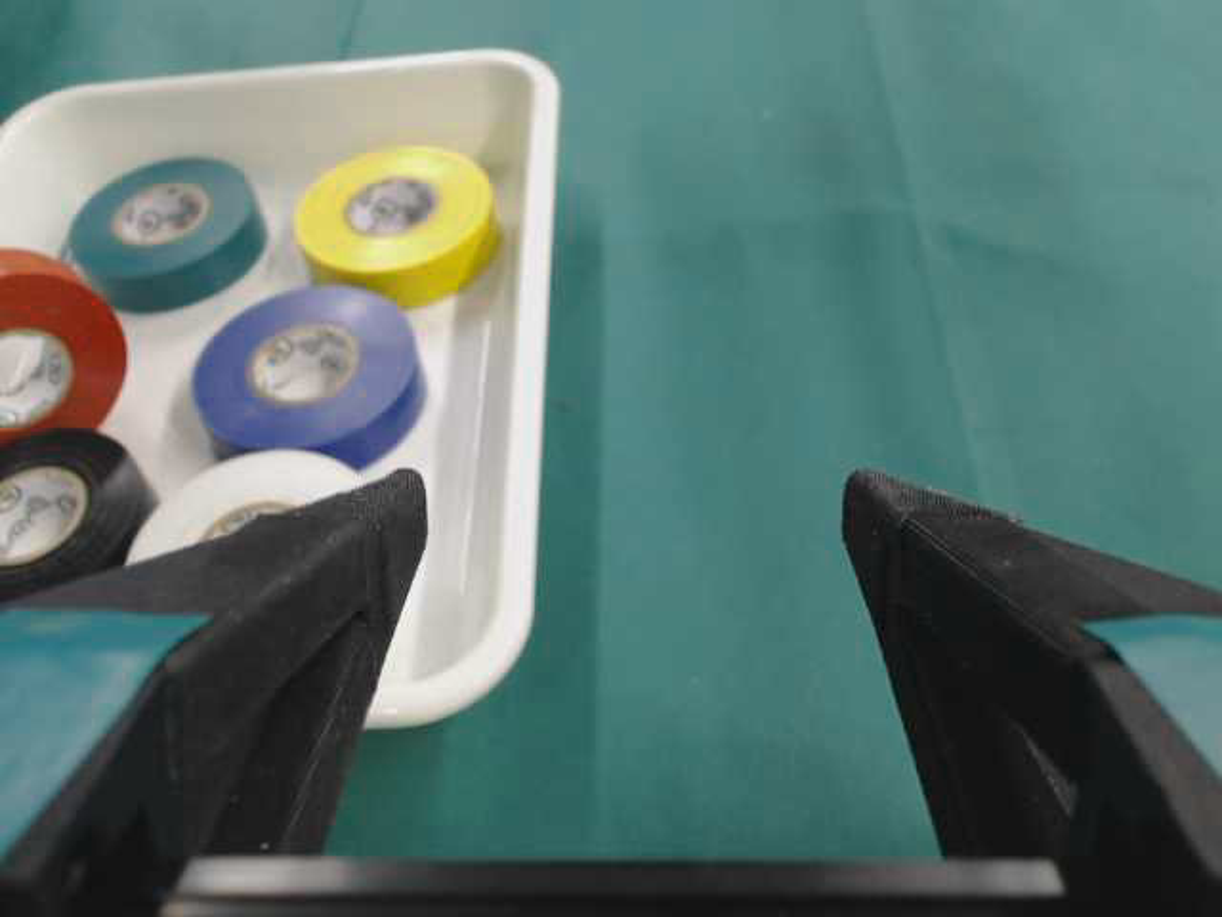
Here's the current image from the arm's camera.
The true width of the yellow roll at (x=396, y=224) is seven centimetres.
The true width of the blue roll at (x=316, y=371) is eight centimetres.
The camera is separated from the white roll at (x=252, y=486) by thirty-seven centimetres.
